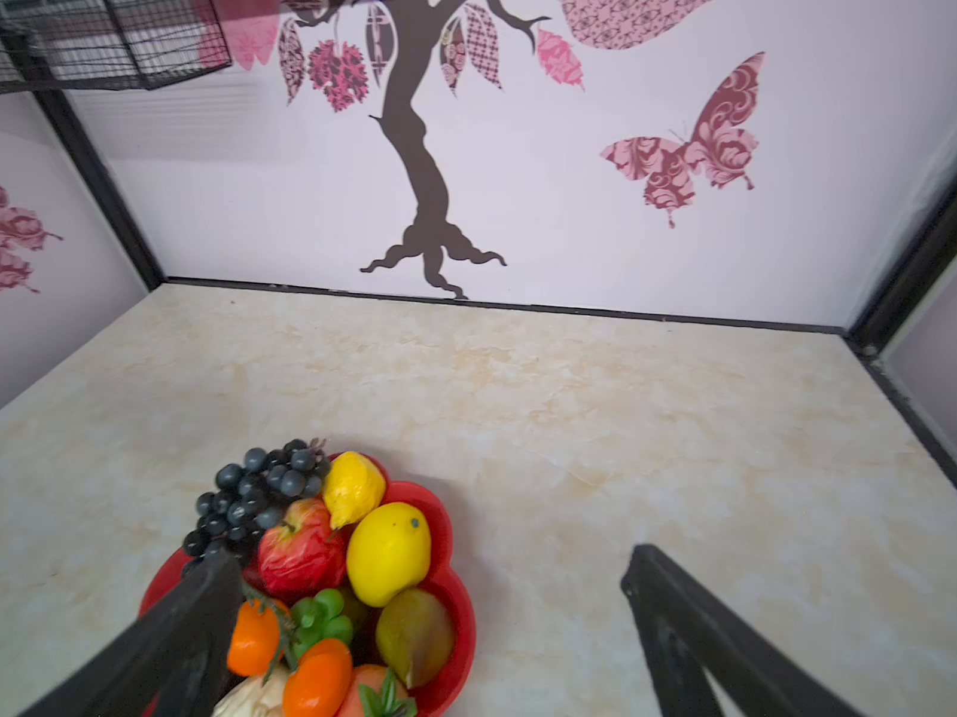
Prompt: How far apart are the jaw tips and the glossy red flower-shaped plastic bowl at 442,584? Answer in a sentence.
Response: The Euclidean distance from the gripper fingertips to the glossy red flower-shaped plastic bowl is 244 mm.

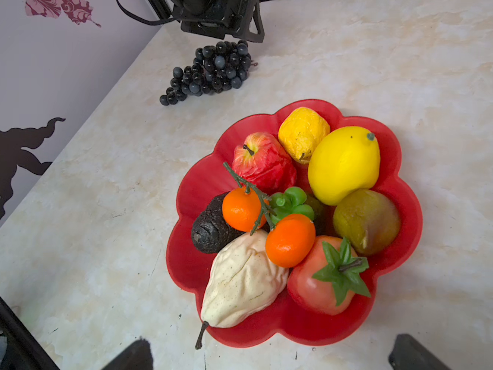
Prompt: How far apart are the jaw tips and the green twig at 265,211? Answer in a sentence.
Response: The Euclidean distance from the gripper fingertips to the green twig at 265,211 is 130 mm.

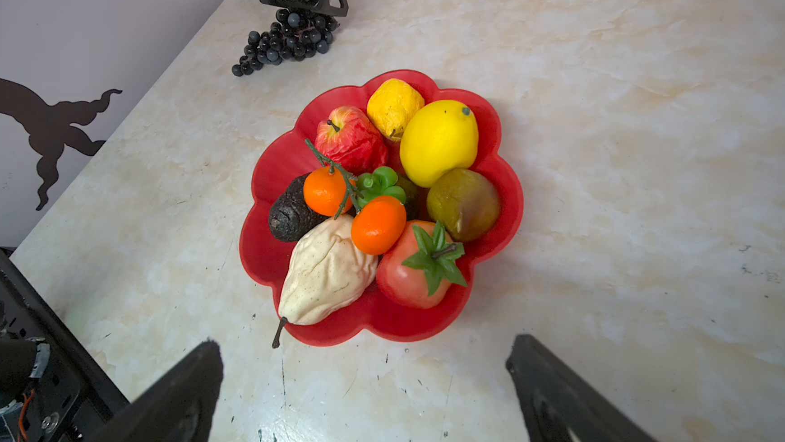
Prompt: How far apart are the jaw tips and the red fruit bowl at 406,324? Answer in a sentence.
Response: The Euclidean distance from the gripper fingertips to the red fruit bowl is 127 mm.

